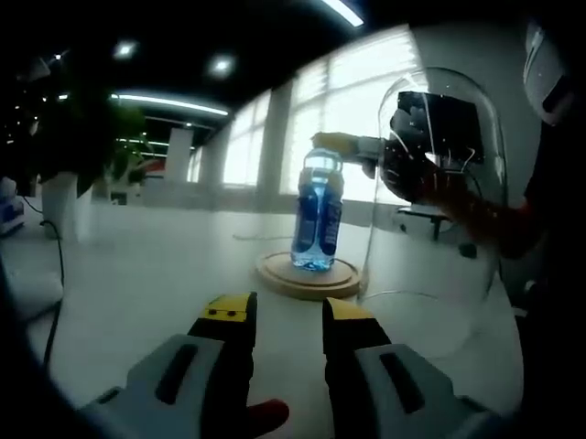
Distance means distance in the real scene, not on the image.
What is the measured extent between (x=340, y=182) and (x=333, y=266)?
0.14m

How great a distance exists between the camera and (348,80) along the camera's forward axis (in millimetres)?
1608

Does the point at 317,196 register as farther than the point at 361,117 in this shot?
No

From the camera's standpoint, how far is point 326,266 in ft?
0.95

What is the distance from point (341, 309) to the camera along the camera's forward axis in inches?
3.75

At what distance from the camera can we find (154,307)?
149 millimetres

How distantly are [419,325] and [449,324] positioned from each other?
0.142 ft

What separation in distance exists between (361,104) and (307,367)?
1.91m

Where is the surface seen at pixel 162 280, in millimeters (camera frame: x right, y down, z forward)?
(-198, 95, 219)

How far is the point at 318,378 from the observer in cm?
10.4

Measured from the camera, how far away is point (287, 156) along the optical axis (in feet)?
7.68

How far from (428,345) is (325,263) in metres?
0.19

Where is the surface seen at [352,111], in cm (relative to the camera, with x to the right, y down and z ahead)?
(50.5, -99.1, 161.4)

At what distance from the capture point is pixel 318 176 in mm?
267

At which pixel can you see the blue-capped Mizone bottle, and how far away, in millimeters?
[317, 214], 272 millimeters

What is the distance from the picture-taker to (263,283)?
10.74 inches

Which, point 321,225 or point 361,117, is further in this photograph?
point 361,117

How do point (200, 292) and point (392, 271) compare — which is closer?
point (200, 292)
